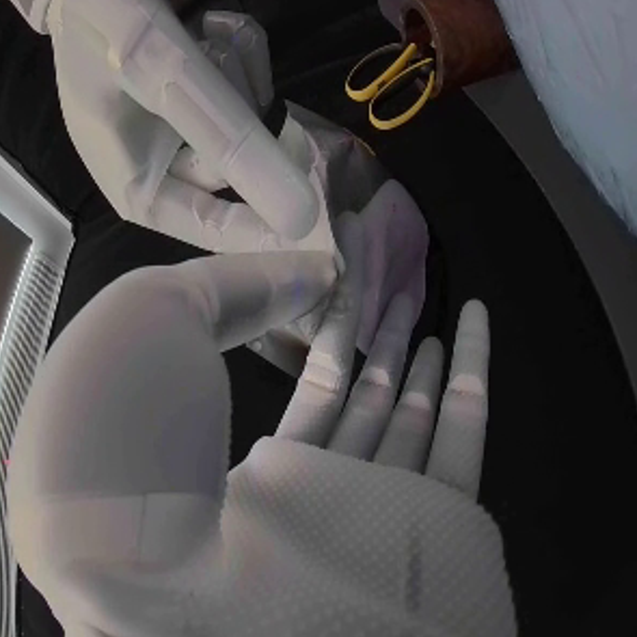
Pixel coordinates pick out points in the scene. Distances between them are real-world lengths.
Straight-line distance, the spot at (26,324) to the spot at (70,299): 234 mm.
distance from the spot at (74,273) to the spot at (26,268) is roughly 243 mm
The depth of the spot at (26,324) is 853 mm.
The distance between the lens and the spot at (109,214) is 1066 mm.
The camera sees the spot at (70,299) at a depth of 992 mm.
